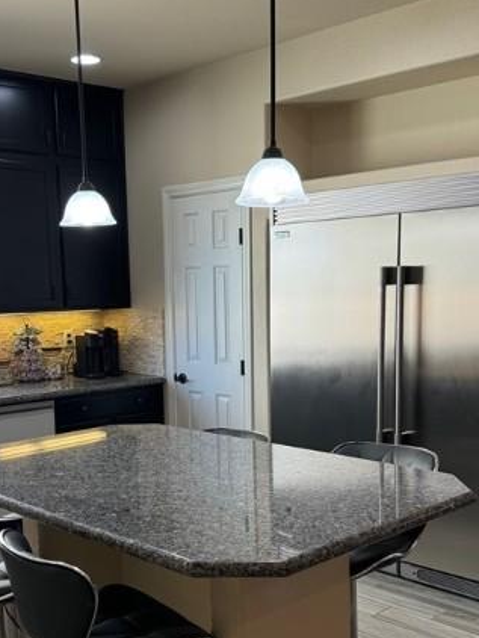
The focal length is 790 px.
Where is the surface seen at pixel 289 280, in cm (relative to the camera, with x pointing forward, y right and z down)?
(437, 27, -20)

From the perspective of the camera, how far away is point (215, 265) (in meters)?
4.95

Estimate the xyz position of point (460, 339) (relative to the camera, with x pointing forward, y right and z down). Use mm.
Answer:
(3720, 1007, 101)

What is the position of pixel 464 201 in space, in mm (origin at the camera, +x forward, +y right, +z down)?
(3693, 1000, -513)

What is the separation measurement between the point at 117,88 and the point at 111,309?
4.83 feet

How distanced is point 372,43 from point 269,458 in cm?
233

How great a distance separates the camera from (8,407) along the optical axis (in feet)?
14.8

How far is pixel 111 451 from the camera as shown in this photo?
9.52 ft

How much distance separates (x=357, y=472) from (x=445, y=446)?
137 cm

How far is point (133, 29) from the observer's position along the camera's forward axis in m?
4.16

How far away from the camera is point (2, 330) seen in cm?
518

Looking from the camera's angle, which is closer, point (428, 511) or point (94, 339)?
point (428, 511)

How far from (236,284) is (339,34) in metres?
1.46

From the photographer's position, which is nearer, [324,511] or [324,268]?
[324,511]

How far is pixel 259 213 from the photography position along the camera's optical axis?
468 centimetres

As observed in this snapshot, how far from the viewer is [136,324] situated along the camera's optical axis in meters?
5.56

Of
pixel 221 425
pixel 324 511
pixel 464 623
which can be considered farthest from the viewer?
pixel 221 425

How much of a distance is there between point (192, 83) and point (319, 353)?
192 cm

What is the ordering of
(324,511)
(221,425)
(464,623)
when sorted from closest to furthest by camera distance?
(324,511) → (464,623) → (221,425)

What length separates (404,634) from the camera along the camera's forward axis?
3371 mm

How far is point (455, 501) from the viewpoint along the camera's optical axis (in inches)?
87.0

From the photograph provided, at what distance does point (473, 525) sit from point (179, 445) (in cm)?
155

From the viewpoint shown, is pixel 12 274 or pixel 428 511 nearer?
pixel 428 511
